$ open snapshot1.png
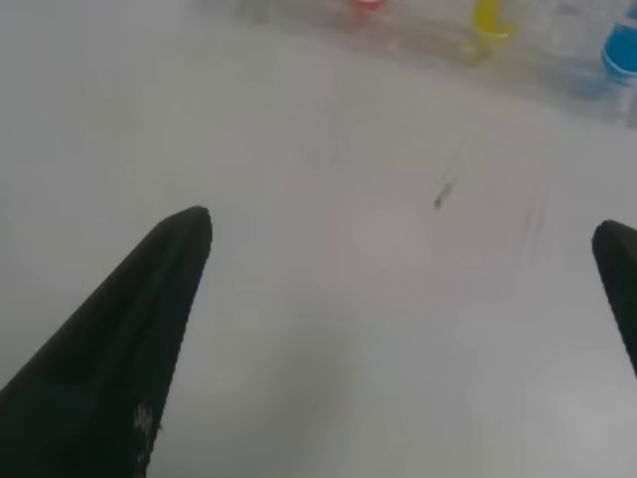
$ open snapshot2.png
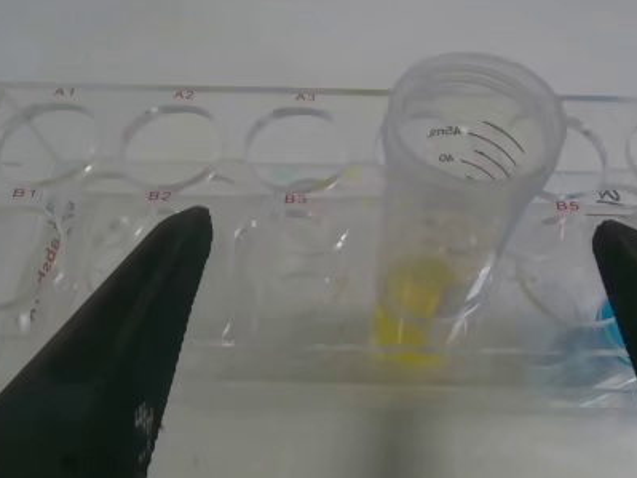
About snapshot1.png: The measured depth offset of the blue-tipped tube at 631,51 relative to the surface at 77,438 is 18.5 cm.
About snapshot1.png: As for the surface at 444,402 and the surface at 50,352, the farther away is the surface at 444,402.
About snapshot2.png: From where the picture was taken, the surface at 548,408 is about 17.8 cm away.
